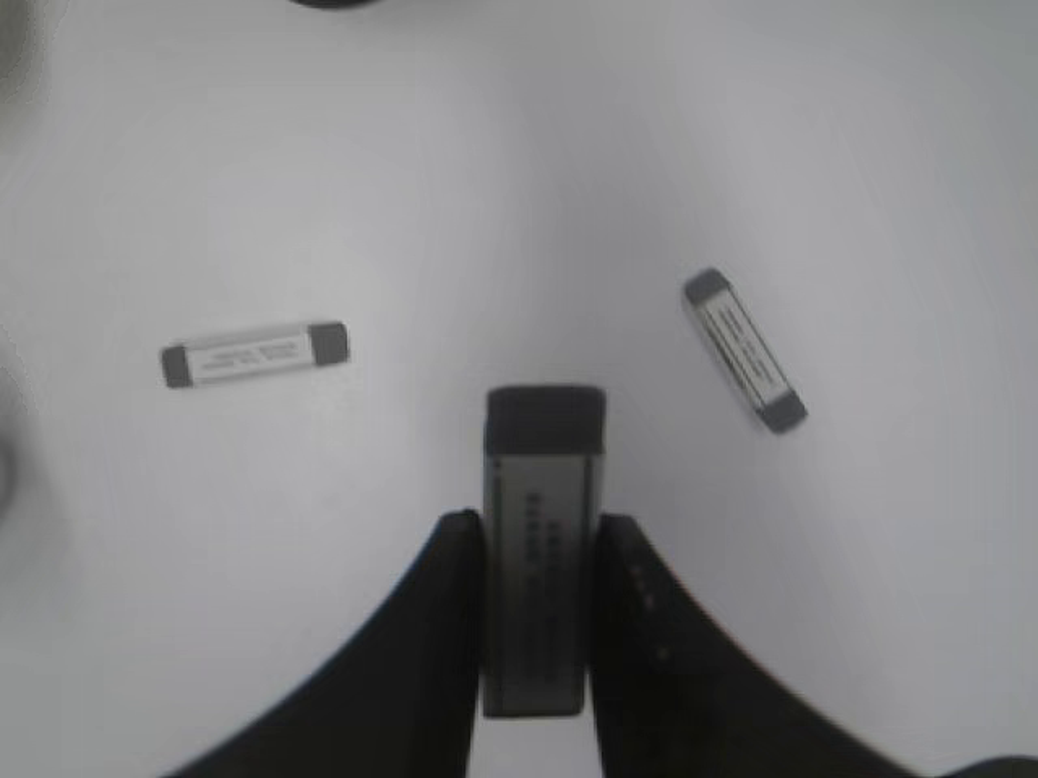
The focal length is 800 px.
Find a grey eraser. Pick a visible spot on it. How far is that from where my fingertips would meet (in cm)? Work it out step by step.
Where the fingertips would meet: pixel (536, 596), depth ≈ 12.0 cm
Grey eraser: pixel (547, 553), depth ≈ 11.2 cm
Ahead = object depth − fingertip depth = 11.2 − 12.0 = -0.8 cm
Right of the fingertips ≈ 0.1 cm
Down from the fingertips ≈ -0.8 cm
Total distance = √(ahead² + right² + down²) = √((-0.8)² + 0.1² + (-0.8)²) = 1.1 cm
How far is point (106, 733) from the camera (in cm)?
30.8
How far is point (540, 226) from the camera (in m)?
0.30
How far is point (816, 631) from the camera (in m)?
0.32
